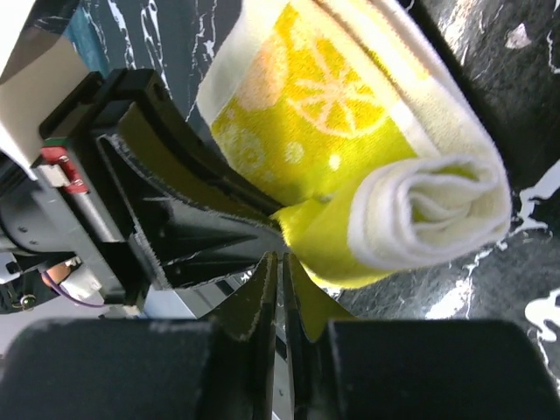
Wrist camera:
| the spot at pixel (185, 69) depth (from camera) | 0.239 m |
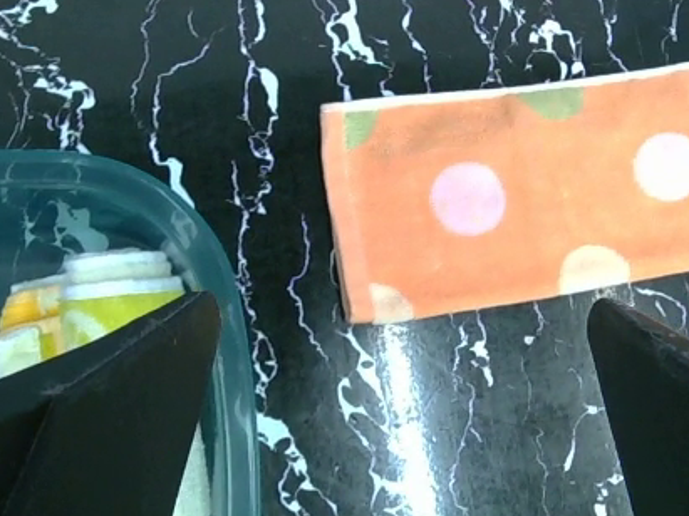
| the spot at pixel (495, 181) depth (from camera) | 0.384 m |
